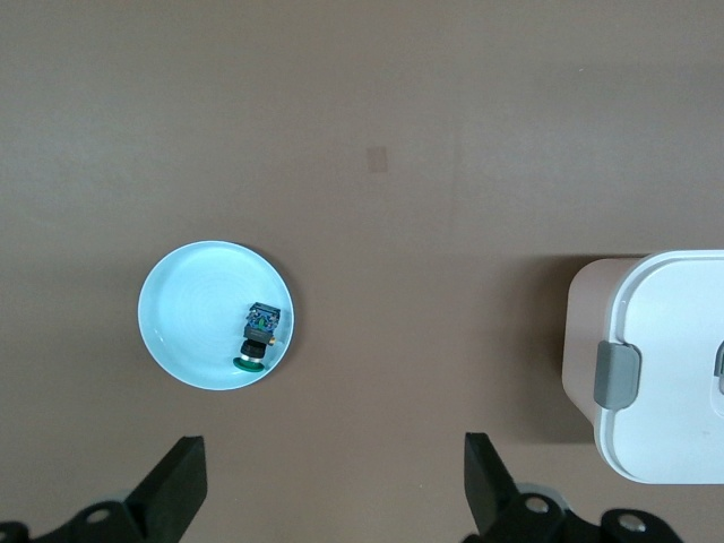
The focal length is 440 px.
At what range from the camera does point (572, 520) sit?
103mm

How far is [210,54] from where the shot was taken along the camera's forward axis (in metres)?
0.495

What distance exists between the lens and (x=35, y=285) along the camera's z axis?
528mm

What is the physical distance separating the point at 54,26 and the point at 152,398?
0.446m

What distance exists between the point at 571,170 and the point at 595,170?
0.098ft

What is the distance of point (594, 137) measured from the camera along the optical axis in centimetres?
52.6

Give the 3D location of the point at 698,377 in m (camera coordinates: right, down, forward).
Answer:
(0.314, 0.095, 0.409)

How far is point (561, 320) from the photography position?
560mm

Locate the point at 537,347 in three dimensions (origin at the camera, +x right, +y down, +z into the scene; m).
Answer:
(0.223, 0.092, 0.565)

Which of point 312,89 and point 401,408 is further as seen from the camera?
point 401,408

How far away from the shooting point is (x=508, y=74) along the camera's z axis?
0.511m

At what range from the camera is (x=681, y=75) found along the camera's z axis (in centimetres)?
51.9

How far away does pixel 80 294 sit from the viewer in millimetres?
532

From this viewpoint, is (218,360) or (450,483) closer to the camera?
(218,360)

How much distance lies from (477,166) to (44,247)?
0.529 metres

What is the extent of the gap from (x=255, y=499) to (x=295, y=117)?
1.622 ft

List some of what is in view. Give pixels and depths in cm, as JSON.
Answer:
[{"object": "small blue-and-green switch", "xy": [258, 335], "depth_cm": 51.7}, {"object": "white lidded box", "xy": [679, 375], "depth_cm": 40.8}, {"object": "light blue plate", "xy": [194, 307], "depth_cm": 53.8}]
